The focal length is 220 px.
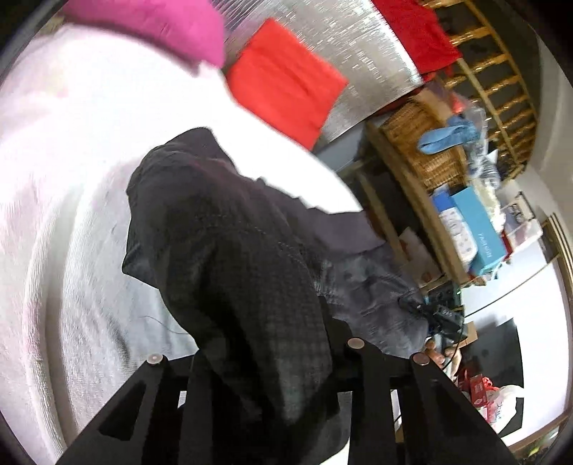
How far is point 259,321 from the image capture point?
64mm

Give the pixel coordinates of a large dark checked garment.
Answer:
[229, 233]

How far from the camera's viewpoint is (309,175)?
535 mm

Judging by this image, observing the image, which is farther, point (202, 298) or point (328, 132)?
point (328, 132)

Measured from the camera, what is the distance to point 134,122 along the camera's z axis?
0.21 meters

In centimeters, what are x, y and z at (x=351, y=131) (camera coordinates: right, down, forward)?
(33.1, -56.7, 94.8)

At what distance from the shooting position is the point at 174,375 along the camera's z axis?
64 mm

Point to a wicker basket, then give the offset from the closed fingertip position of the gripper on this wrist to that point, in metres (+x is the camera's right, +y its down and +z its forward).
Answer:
(407, 132), offset (0.465, -0.464, 0.530)

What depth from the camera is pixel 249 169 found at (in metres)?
0.35

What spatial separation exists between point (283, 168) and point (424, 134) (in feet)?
1.70

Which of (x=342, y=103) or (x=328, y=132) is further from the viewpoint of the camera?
(x=328, y=132)

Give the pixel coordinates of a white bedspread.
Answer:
(72, 179)

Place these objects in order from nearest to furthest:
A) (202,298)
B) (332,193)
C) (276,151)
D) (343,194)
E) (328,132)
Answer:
1. (202,298)
2. (276,151)
3. (332,193)
4. (343,194)
5. (328,132)

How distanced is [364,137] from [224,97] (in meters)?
0.87

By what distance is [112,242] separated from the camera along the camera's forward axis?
0.14m

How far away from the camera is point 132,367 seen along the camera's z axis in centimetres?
10.7

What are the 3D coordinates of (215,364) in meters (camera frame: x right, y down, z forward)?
(-0.023, 0.040, 0.063)

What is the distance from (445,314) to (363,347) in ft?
1.18

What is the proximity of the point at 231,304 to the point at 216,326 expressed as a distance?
0.033 ft

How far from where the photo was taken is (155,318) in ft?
0.46
